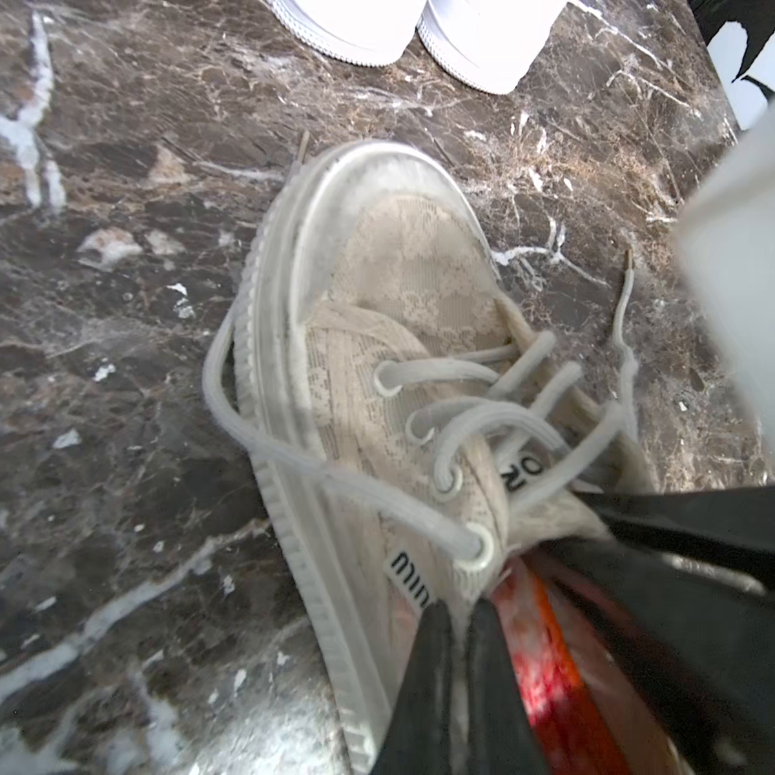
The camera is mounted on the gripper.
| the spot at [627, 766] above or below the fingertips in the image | below |
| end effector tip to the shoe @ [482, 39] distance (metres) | 0.260 |
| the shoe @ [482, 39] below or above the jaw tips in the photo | above |
